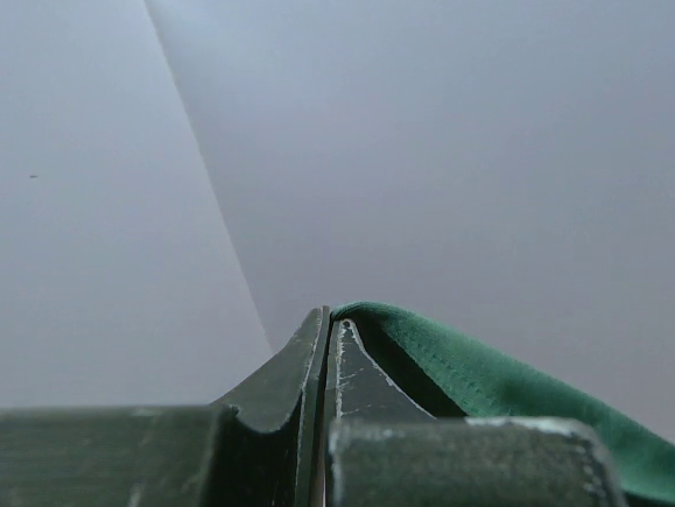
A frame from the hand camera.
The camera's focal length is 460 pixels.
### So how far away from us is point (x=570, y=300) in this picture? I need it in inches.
24 inches

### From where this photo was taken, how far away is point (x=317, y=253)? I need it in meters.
0.70 meters

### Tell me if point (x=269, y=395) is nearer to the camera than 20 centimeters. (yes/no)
Yes

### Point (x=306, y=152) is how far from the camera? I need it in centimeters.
66 centimeters

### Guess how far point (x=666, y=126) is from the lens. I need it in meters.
0.52 meters

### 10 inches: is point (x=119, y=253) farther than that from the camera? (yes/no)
Yes

